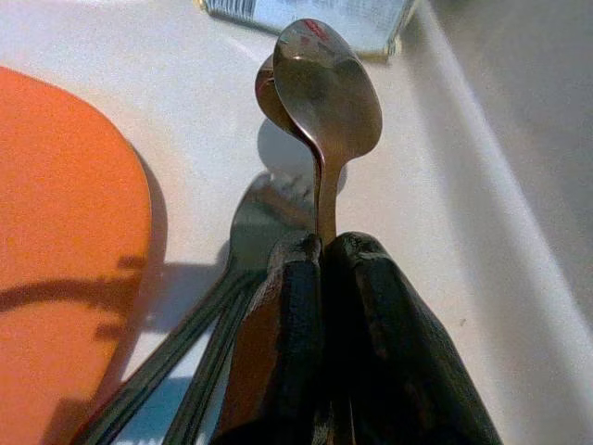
1. How far away does the point at column 519, row 102 sit from the point where this was shot?
6.6 inches
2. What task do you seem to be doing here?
You seem to be picking up or placing spoons among other cutlery.
3. closest to cam between the point at column 84, row 265 and the spoon @ column 328, row 103?
the point at column 84, row 265
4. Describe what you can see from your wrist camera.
Two dark gripper fingers reach in from the bottom, with shiny metal spoons between or just beyond their tips. Below them, dark utensils including a fork lie on a white surface, beside a flat orange object with a rounded edge. Part of a pale item with a barcode-like pattern shows at the top, and a pale raised edge runs along the right.
5. Estimate the camera's range to the point at column 411, row 67.
9.9 inches
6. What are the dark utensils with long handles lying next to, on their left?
A flat orange object with a rounded edge.
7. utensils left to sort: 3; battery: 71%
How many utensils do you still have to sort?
3 utensils
8. What's the additional depth of the point at column 523, row 19 compared with the fork @ column 255, row 232?
1.7 inches
